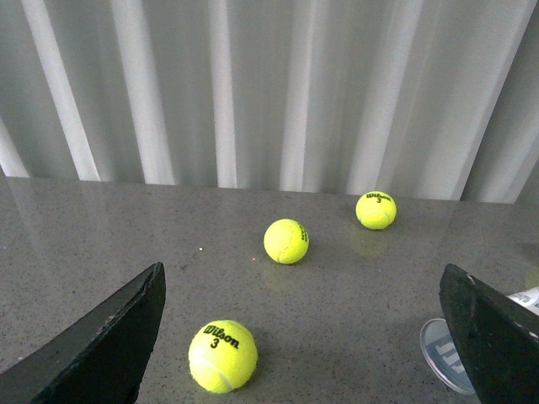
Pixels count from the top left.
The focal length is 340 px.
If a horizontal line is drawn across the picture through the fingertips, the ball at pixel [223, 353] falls below it.
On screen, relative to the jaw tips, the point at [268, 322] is lower.
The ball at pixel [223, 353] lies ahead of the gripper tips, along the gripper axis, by 12 centimeters.
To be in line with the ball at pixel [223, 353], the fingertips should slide 5 centimeters to the left.
